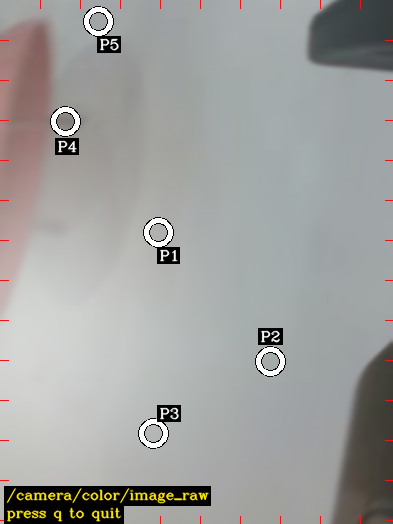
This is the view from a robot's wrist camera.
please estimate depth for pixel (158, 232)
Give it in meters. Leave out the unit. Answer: 0.530
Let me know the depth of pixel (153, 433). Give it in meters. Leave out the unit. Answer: 0.545
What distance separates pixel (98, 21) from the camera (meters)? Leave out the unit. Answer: 0.535
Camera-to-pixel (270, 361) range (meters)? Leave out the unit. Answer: 0.504
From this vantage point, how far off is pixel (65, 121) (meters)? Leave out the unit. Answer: 0.553
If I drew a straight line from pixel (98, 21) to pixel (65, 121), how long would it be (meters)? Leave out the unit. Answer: 0.078
